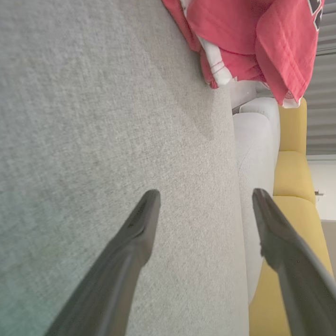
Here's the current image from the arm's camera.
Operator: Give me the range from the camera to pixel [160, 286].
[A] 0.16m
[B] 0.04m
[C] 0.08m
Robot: [A]
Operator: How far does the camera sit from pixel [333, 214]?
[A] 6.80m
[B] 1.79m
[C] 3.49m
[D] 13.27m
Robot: [B]
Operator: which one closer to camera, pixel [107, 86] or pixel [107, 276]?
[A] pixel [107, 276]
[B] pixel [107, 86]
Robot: [A]
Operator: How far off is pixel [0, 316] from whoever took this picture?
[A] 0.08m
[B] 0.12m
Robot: [A]
